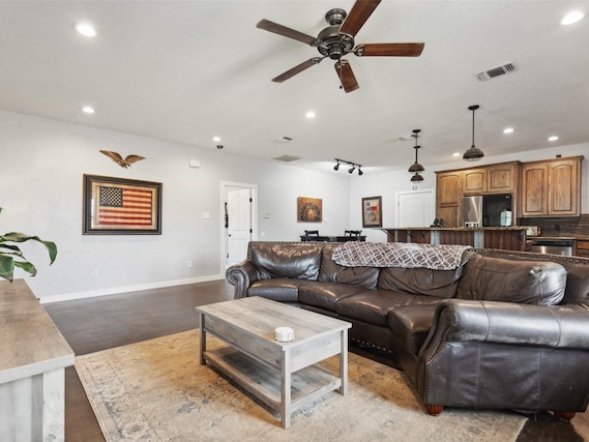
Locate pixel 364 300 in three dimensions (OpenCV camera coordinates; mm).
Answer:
(605, 687, 2589)

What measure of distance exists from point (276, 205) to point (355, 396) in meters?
5.67

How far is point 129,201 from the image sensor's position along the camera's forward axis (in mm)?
5035

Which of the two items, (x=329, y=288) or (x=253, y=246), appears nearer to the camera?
(x=329, y=288)

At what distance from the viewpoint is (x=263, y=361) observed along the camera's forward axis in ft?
5.86

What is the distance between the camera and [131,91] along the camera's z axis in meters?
3.46

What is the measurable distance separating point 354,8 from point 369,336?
237cm

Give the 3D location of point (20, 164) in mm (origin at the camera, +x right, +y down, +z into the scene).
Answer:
(-3768, -781, 4130)

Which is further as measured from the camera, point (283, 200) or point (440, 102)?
point (283, 200)

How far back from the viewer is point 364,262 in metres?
3.26

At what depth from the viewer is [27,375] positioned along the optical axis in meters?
0.84

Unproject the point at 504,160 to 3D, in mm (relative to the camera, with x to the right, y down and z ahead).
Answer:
(4524, -1292, 6467)

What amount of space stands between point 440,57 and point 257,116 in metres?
2.41

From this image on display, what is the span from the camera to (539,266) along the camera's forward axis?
1.93m

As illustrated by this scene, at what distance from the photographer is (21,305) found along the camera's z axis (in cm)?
146

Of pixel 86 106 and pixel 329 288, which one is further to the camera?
pixel 86 106

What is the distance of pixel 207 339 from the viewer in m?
2.92

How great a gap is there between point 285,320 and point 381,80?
2.64 m

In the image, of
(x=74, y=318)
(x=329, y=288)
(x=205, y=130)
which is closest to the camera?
(x=329, y=288)

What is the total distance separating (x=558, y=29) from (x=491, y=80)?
2.74 feet

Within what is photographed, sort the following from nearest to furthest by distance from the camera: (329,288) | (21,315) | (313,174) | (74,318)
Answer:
(21,315) < (329,288) < (74,318) < (313,174)

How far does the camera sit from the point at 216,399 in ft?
6.32

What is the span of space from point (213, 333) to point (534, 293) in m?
2.19
